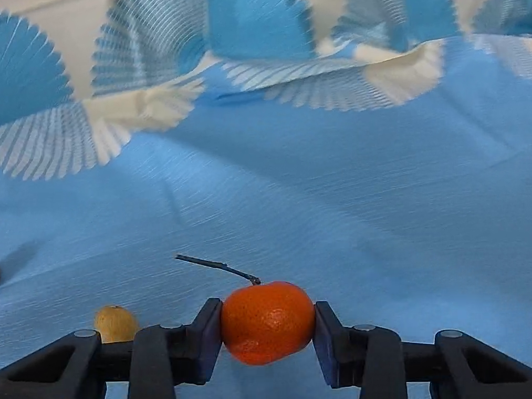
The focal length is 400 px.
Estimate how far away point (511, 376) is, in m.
0.07
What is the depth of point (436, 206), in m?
0.27
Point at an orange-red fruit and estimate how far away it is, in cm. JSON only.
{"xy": [266, 321], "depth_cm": 11.9}
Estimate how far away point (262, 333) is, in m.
0.12
